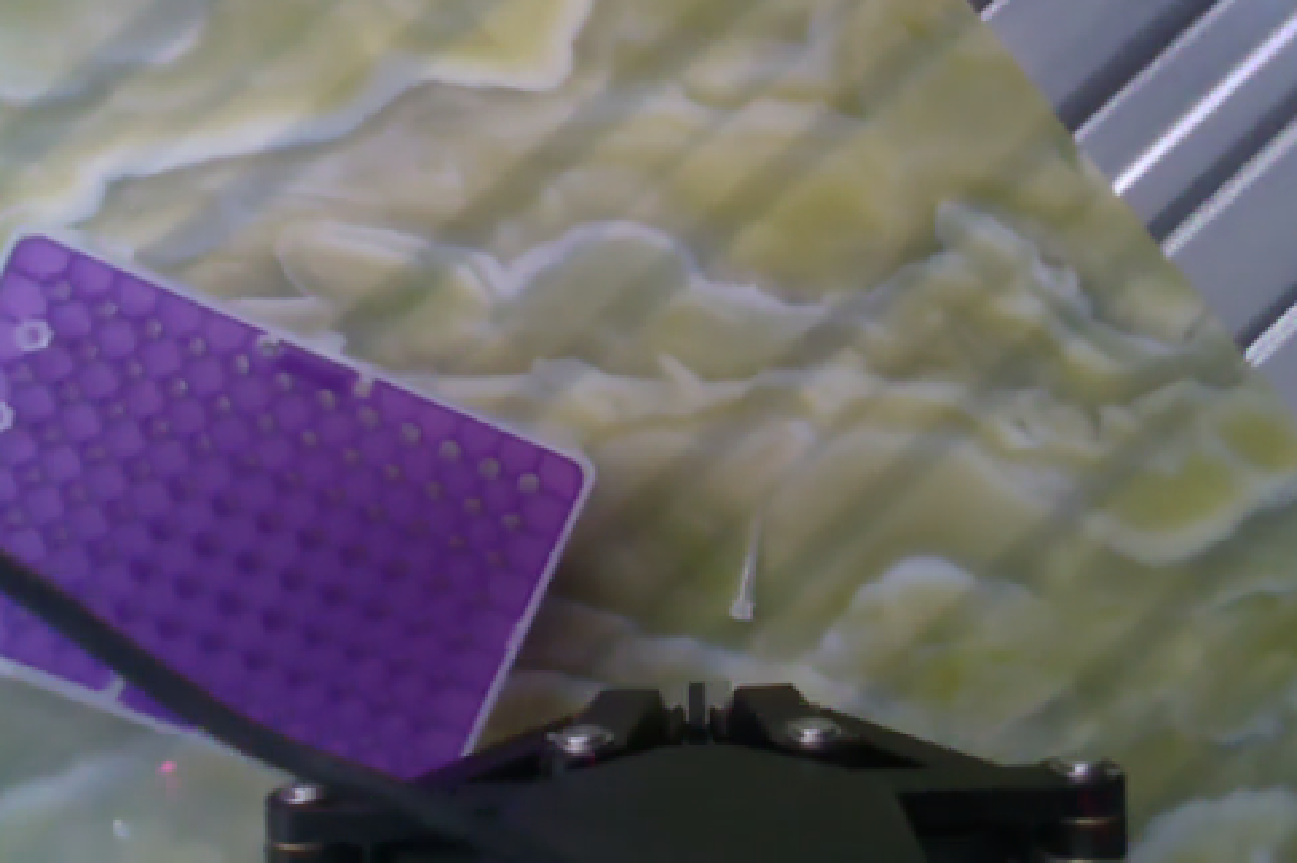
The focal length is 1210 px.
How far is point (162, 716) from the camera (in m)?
0.25
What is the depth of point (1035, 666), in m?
0.32
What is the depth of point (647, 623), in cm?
30.7
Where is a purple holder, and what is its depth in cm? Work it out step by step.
Location: (288, 515)
Edges: (167, 663), (306, 350)
Size in pixels = sqrt((306 - 167)^2 + (663 - 350)^2) = 342 px
True size: about 6.9 cm
Distance = focal length * true size / size in pixels = 1210 * 6.9 / 342 = 24.4 cm
